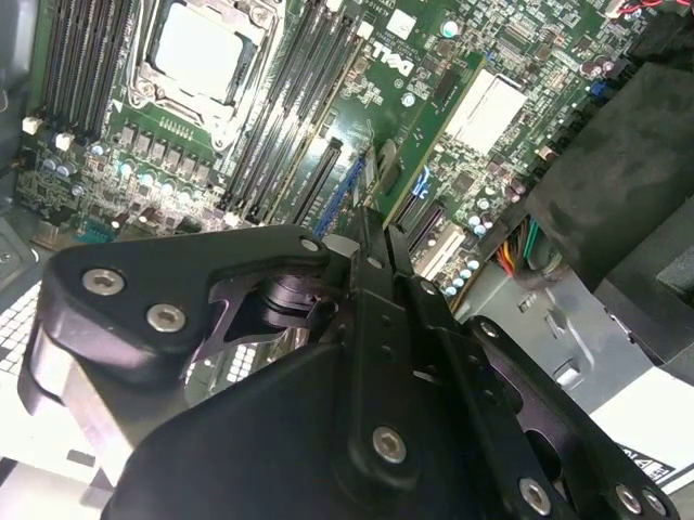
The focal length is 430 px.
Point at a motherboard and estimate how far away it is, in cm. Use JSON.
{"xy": [193, 116], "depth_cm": 26.8}
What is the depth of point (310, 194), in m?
0.29
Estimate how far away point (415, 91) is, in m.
0.26
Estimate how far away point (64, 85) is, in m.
0.26
